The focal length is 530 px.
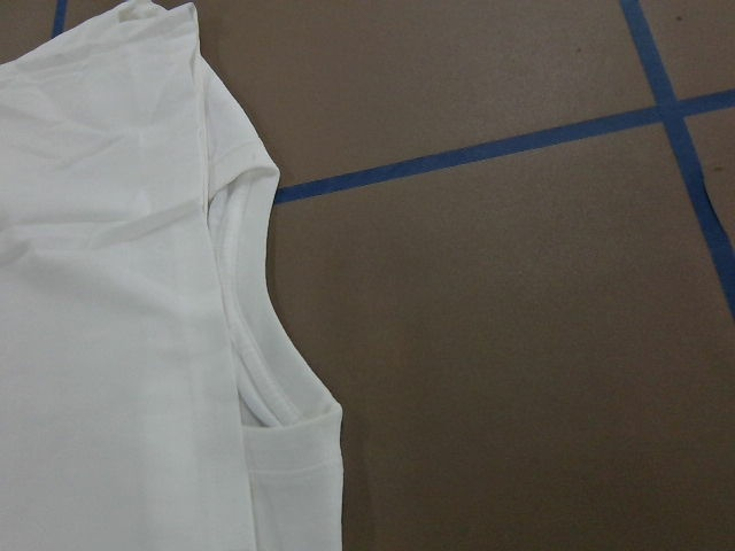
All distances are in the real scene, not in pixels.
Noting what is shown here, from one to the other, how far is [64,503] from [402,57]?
31.2 centimetres

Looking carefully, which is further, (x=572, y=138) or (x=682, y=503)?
(x=572, y=138)

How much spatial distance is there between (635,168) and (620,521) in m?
0.17

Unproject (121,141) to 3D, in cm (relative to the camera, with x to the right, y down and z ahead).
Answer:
(-16.6, -8.9, 35.6)

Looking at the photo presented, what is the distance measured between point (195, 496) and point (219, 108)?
230 mm

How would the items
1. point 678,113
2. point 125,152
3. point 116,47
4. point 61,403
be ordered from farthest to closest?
point 116,47
point 125,152
point 61,403
point 678,113

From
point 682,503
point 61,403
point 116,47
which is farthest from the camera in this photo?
point 116,47

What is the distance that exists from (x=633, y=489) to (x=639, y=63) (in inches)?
8.57

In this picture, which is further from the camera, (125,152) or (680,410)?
(125,152)

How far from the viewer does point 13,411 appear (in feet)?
0.98

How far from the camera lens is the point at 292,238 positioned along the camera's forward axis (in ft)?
0.99

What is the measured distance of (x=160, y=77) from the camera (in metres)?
0.37

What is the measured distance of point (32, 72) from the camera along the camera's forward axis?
15.91 inches

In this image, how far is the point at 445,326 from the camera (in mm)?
263

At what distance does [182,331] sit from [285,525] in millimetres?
114

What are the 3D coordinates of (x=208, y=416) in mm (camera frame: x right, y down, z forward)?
(-81, 72, 267)

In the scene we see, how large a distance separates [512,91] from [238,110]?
168 millimetres

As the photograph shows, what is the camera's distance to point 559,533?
22.2cm

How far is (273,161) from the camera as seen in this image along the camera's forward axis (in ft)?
1.06

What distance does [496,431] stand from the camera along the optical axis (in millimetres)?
241

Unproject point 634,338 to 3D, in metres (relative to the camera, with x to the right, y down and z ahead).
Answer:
(0.120, 0.029, 0.241)

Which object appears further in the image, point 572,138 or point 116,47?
point 116,47

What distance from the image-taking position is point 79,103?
14.96 inches
